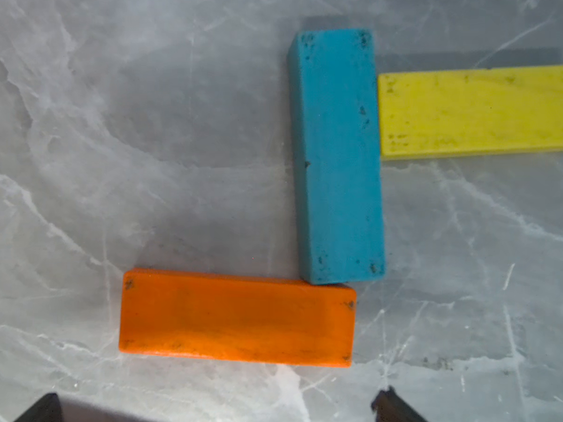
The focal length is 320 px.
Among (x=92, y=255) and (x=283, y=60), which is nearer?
(x=92, y=255)

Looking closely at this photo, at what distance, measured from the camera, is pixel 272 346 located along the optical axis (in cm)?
12.1

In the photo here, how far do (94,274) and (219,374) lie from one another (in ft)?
0.219

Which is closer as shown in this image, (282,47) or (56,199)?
(56,199)

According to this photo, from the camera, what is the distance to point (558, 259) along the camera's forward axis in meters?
0.164

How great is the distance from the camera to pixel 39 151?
0.384 feet

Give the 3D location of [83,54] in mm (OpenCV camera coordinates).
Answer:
(-84, -62, 123)

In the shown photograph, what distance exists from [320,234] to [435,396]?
8.8 centimetres

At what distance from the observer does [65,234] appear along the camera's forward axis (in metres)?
0.118

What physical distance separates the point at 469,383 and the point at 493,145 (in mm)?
94

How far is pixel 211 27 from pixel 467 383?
0.594ft

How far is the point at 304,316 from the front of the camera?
0.409 feet

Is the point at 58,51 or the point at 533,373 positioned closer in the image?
the point at 58,51

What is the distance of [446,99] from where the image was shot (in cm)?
14.0

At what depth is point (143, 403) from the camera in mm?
122

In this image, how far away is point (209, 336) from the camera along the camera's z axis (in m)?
0.116

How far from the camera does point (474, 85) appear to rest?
14.2 cm

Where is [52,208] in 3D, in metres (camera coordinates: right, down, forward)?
(-0.096, -0.001, 0.117)

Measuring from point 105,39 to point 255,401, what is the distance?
157 millimetres

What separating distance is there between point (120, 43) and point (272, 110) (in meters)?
0.069

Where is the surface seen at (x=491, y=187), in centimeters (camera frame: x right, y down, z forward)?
(8.8, -0.9, 15.9)
